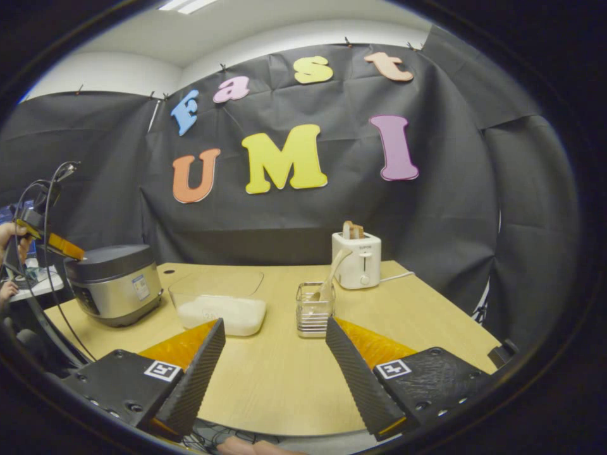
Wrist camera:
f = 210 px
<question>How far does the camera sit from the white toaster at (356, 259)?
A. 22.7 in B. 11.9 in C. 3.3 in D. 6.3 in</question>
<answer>A</answer>
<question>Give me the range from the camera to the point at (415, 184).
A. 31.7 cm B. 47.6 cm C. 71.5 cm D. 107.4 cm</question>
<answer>C</answer>
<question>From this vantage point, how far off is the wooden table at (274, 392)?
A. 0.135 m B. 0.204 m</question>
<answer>B</answer>
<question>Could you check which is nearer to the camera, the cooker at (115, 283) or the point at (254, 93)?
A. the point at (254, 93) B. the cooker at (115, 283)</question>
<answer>B</answer>
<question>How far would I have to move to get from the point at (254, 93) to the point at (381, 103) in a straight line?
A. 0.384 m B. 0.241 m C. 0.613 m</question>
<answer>C</answer>
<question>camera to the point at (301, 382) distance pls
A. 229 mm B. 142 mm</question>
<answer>A</answer>
